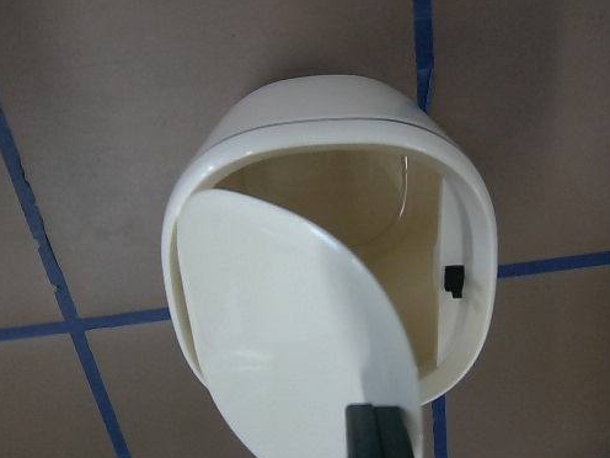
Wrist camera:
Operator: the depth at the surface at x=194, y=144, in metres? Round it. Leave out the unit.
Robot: 0.33
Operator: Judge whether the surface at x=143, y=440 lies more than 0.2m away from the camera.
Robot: yes
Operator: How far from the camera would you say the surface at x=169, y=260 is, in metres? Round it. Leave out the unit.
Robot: 0.22
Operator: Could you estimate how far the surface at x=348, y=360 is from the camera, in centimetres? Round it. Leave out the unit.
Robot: 17
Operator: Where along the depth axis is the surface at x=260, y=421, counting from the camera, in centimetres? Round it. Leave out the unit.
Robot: 21
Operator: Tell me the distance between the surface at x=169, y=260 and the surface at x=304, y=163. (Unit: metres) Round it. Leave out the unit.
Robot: 0.14
